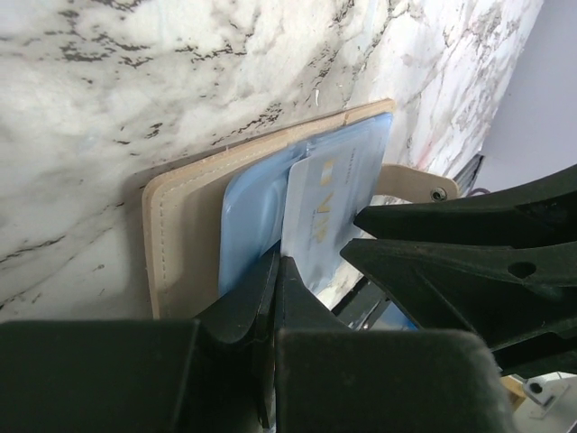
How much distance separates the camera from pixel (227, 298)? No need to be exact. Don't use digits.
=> ninety-six millimetres
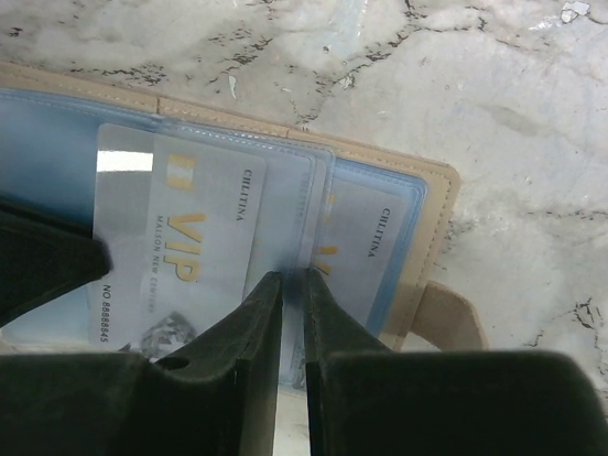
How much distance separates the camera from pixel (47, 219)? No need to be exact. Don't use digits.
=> one hundred forty-three millimetres
